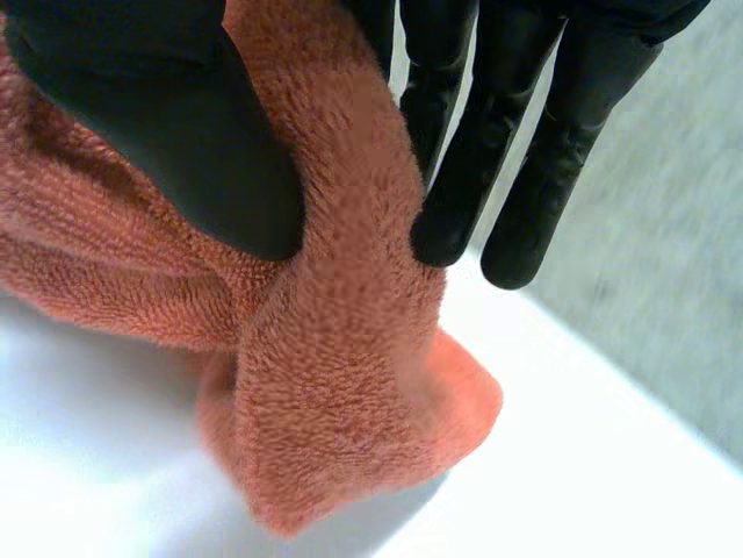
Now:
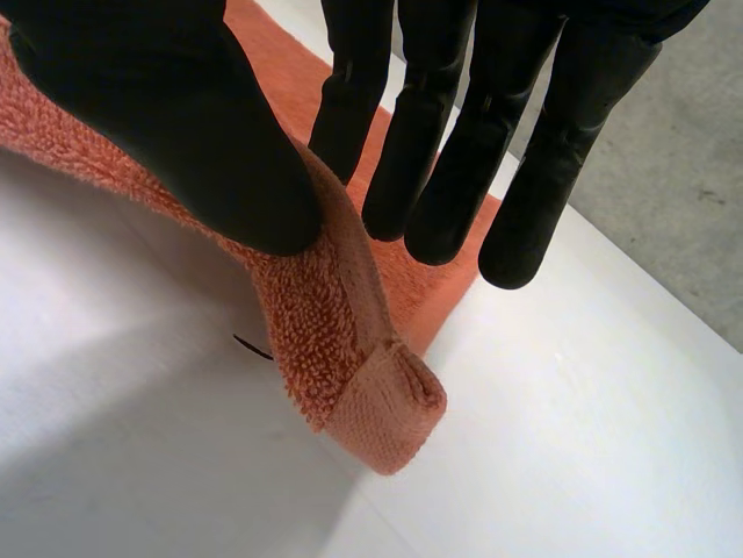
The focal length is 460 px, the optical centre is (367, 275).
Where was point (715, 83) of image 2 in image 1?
out of view
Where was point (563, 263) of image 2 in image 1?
[644, 488]
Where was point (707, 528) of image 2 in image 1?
out of view
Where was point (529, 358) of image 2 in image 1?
out of view
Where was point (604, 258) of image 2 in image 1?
[679, 456]
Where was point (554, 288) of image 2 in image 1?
[645, 541]
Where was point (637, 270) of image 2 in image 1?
[714, 458]
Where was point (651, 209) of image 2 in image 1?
[720, 392]
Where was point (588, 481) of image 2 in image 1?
out of view
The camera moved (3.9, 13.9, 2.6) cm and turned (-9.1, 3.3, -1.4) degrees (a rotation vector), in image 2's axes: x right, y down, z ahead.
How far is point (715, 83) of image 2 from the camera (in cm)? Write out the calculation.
Same point in image 1: out of view, so can't triangulate
Estimated depth ≈ 48.6 cm
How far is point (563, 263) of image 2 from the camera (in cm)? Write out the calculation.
Same point in image 1: (644, 488)
Lens distortion: small
Corrected for the turn = (644, 488) rotated by (9.1, -3.3, 1.4) degrees = (591, 405)
Parallax in y = 405 - 263 = 142 px
Pixels from centre = 405 - 275 = 130 px
Depth = (focal length × move down - pixels from centre × move ahead) / parallax = (460 × 13.9 - 130 × 2.6) / 142 = (6394 - 338) / 142 = 6056 / 142 = 42.6 cm
